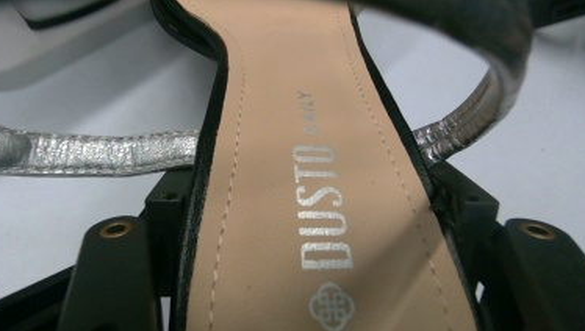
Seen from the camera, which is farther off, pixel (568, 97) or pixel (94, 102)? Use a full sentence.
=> Of the pair pixel (568, 97) and pixel (94, 102), the one farther out is pixel (568, 97).
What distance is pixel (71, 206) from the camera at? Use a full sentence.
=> From the lens, pixel (71, 206) is about 5.6 in away.
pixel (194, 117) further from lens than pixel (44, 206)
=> Yes.
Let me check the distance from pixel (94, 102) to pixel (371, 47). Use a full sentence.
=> The estimated distance from pixel (371, 47) to pixel (94, 102) is 6.2 in.
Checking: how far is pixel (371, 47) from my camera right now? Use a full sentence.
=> Judging by eye, pixel (371, 47) is 8.2 in from the camera.
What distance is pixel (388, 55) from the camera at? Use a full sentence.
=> In this image, the depth of pixel (388, 55) is roughly 8.1 in.
